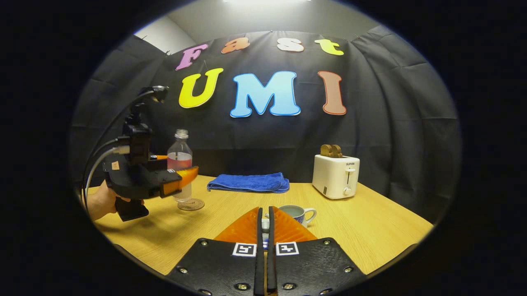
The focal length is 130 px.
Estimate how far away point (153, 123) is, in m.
0.699
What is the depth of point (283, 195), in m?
0.477
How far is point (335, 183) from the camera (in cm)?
38.8
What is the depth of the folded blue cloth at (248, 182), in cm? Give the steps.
Real size ≈ 35.7 cm
Edges: (208, 182), (289, 182)
Size in pixels = 289 - 208 = 81 px
Distance from the camera = focal length · real size / size in pixels = 130 · 35.7 / 81 = 57.3 cm
